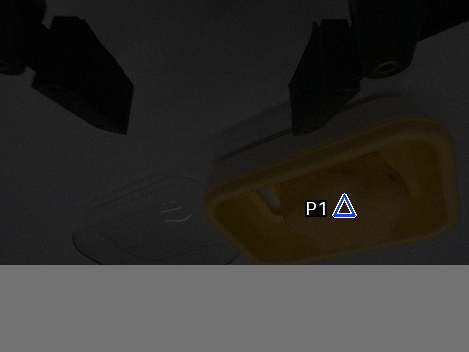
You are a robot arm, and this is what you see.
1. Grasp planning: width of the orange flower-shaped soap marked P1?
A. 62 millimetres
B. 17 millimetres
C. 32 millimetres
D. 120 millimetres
A
